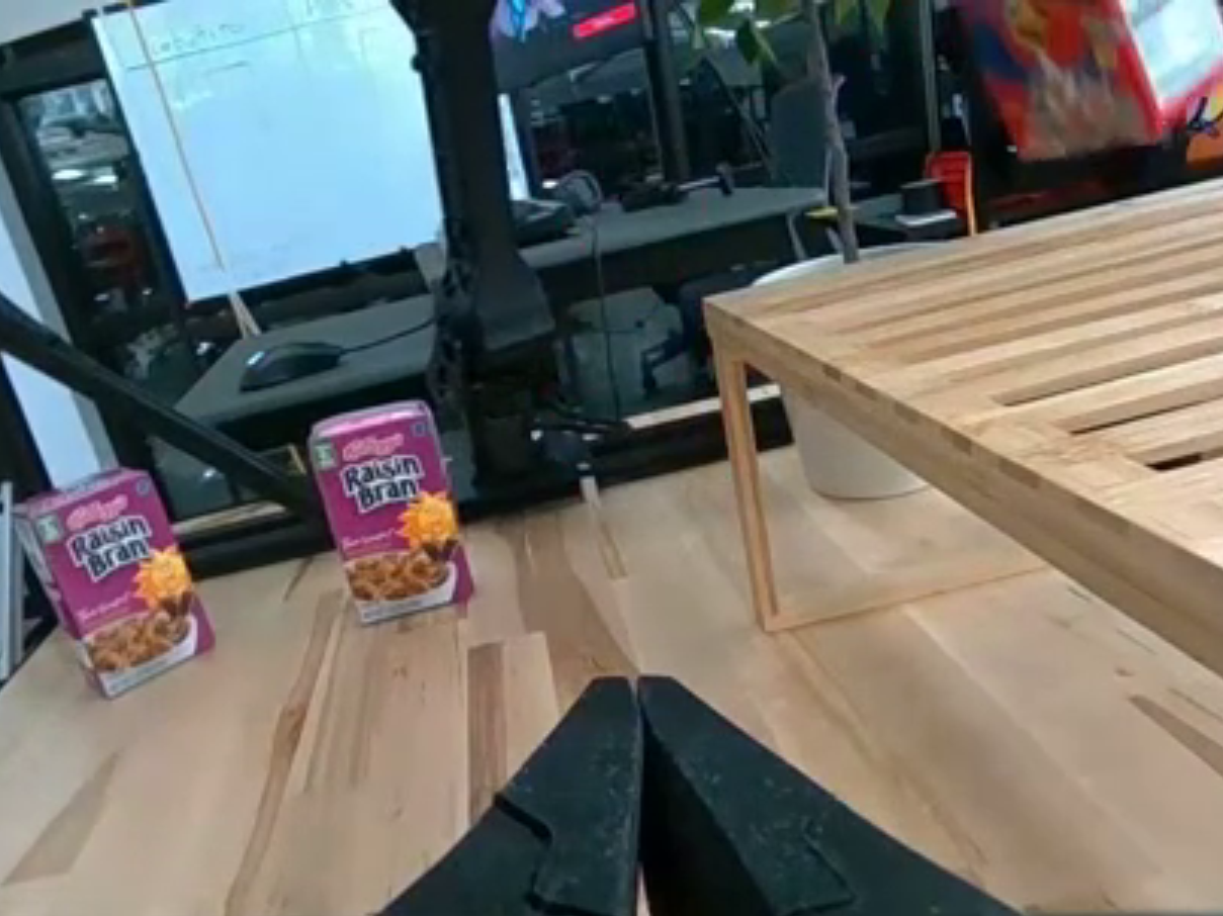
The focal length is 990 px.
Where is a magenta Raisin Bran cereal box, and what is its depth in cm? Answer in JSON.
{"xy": [95, 532], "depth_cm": 58.7}
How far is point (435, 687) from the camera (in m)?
0.53
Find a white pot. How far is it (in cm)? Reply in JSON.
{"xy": [851, 471], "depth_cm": 63.2}
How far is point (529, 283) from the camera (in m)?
0.70
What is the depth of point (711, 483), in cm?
73.9
